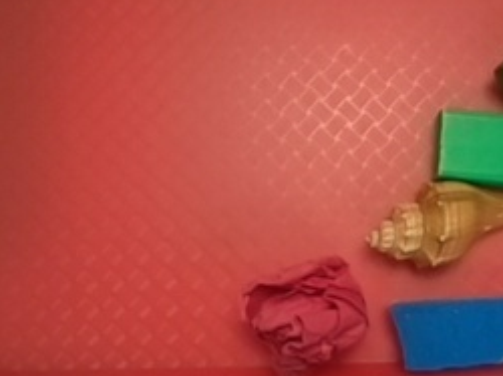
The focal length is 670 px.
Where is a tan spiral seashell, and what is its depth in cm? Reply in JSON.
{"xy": [453, 230], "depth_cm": 26.8}
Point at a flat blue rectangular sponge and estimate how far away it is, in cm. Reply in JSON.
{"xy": [479, 334], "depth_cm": 27.3}
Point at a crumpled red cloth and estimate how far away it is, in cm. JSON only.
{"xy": [306, 312], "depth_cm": 26.5}
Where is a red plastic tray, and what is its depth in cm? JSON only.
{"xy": [141, 53], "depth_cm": 28.9}
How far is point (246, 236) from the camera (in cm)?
28.5
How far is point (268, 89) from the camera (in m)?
0.289
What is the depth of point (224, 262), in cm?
28.4
